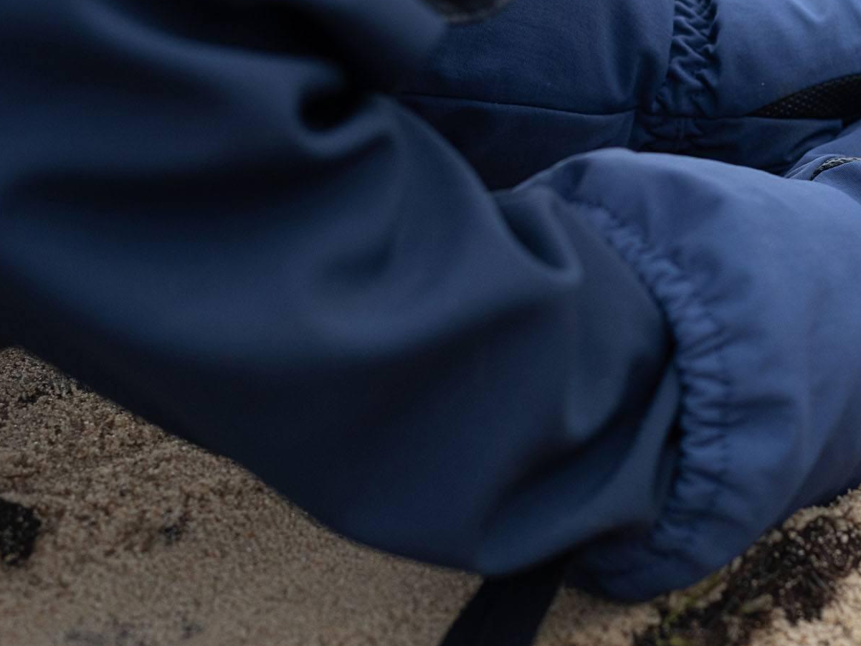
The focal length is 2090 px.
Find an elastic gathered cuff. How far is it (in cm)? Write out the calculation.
Position in the image: (692, 427)
Opposite edges: (666, 588), (672, 261)
Apparent size = sqrt((672 - 666)**2 + (588 - 261)**2) = 327 px
Real size ~ 7.4 cm
Depth = focal length * real size / apparent size = 2090 * 7.4 / 327 = 47.3 cm
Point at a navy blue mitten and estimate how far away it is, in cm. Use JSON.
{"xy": [707, 49], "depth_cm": 63.3}
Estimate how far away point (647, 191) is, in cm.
49.3
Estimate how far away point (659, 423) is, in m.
0.47
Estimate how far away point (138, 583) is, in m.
0.51
